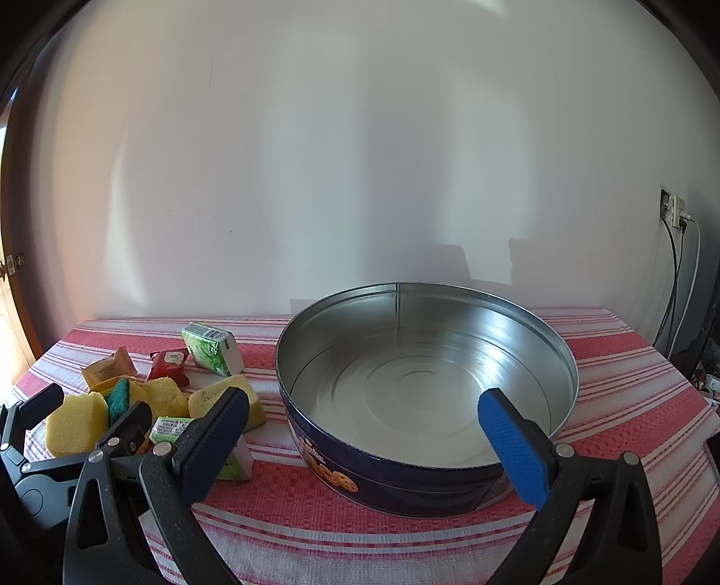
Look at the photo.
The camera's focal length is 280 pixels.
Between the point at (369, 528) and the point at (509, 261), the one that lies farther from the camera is the point at (509, 261).
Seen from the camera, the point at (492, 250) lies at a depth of 15 inches.
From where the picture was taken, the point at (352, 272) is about 16 inches away.
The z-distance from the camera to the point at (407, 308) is 14 inches.
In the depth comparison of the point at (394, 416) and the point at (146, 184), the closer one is the point at (394, 416).
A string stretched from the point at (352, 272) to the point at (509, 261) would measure 10 inches.
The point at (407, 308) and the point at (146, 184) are 19 inches apart.
